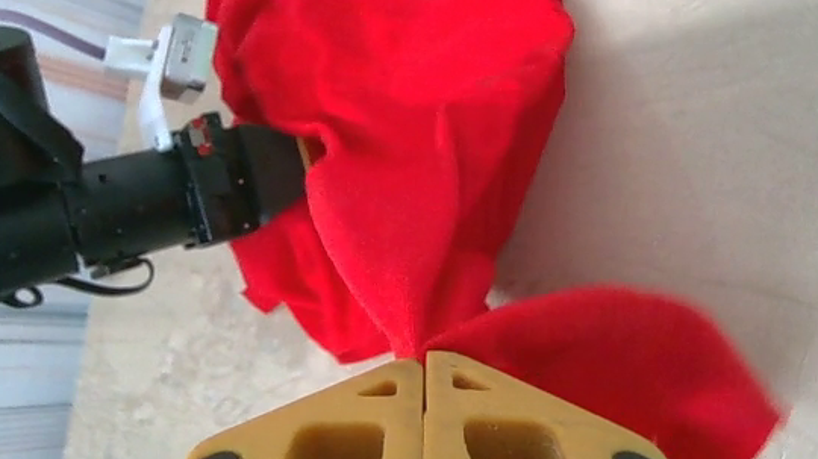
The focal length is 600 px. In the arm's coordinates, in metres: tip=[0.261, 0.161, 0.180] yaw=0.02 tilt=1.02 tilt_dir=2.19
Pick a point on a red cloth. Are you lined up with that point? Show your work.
Red cloth: pixel (429, 96)
Spot straight below the gripper: (754, 372)
Error right in the picture: about -0.130 m
Error up in the picture: about 0.139 m
Picture right, in the arm's axes = (cos(yaw), sin(yaw)) = (cos(0.02), sin(0.02)) = (1.000, 0.020)
Picture up, in the arm's axes = (-sin(yaw), cos(yaw)) = (-0.020, 1.000)
Move = error right * picture right + error up * picture up = -0.130 * (1.000, 0.020) + 0.139 * (-0.020, 1.000) = (-0.133, 0.136) m
Target = tip + move = (0.261, 0.161) + (-0.133, 0.136) = (0.128, 0.297) m
Length of the move = sqrt((-0.133)^2 + 0.136^2) = 0.190 m
Lined up (within 0.02 m)? 0.190 >= 0.02, so no
